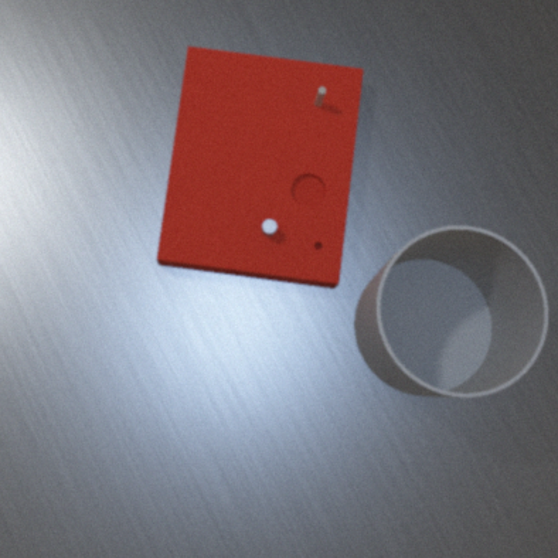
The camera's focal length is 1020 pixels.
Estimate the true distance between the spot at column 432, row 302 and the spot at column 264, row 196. about 0.112 m
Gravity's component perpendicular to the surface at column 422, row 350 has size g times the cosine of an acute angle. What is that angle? about 0 deg
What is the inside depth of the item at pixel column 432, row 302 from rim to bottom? about 0.087 m
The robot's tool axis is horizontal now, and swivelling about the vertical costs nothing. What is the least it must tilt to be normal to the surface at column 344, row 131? about 90 deg
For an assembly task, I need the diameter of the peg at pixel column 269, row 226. about 0.007 m
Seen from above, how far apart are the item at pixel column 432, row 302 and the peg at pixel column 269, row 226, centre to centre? about 0.101 m
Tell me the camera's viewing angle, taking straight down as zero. about 8 deg
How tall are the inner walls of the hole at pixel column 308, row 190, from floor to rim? about 0.005 m
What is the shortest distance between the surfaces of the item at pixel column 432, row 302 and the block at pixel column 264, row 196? about 0.014 m
